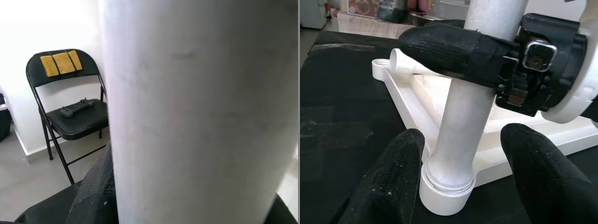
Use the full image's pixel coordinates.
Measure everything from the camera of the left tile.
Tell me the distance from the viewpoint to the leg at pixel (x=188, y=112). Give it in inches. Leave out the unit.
2.0
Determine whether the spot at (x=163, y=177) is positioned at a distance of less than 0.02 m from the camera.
No.
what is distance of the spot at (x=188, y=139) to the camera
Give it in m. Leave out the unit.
0.054
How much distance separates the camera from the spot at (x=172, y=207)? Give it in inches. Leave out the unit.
2.5
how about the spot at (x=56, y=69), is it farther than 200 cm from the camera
No.
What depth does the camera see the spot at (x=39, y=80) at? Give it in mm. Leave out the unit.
945
